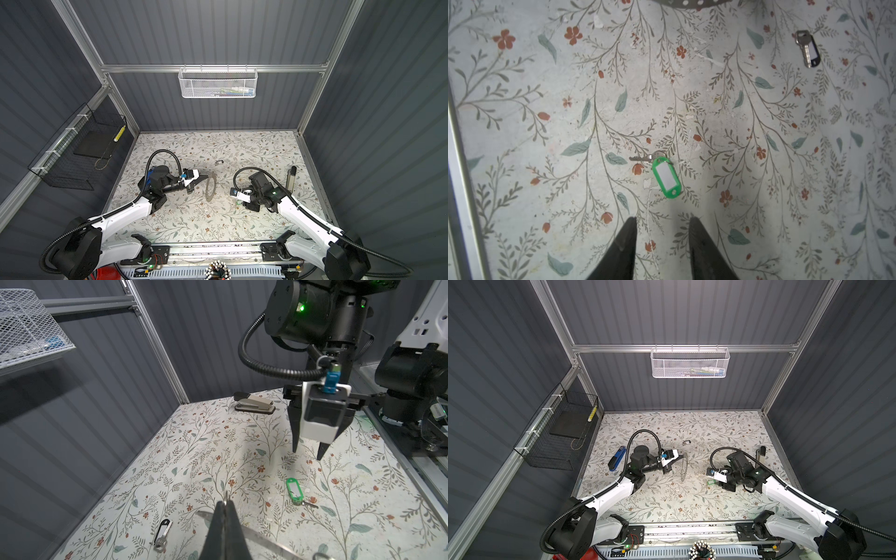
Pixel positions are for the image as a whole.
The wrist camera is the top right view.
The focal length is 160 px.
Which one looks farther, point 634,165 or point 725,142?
point 725,142

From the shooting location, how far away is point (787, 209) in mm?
216

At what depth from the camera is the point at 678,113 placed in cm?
19.1

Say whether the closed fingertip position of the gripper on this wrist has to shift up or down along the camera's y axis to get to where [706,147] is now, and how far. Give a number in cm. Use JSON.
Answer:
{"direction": "up", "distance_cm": 3.7}

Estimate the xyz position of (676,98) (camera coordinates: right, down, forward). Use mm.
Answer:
(16, -43, 191)

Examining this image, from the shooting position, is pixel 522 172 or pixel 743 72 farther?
pixel 743 72

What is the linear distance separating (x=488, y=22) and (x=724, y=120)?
0.27 metres

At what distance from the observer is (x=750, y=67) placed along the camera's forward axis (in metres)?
0.22

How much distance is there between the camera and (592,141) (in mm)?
169

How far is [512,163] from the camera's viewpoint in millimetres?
153

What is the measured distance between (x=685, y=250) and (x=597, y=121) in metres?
0.17

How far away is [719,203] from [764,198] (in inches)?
2.61

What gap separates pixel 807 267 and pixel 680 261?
18.6cm

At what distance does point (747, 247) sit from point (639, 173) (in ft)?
0.55

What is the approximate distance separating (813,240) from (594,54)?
36.9 cm

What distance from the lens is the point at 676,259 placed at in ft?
0.59

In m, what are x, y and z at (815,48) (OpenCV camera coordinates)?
(0.233, -0.125, 0.239)

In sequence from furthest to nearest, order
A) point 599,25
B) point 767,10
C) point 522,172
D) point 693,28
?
1. point 767,10
2. point 693,28
3. point 599,25
4. point 522,172

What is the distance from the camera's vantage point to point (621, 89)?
7.02 inches

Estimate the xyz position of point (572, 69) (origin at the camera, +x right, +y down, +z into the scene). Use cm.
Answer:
(-9.8, -6.7, 16.9)

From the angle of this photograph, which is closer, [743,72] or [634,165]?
[634,165]

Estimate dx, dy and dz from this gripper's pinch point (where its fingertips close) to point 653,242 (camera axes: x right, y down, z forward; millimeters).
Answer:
(-11, 61, 82)

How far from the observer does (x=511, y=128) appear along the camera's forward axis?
0.506 ft

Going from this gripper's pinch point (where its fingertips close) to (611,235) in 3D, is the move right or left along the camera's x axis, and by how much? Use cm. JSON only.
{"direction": "left", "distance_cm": 5.4}

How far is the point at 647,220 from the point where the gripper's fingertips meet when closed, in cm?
9.2

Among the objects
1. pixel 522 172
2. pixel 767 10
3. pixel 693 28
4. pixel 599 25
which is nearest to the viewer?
pixel 522 172

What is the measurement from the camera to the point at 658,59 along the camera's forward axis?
0.19 meters
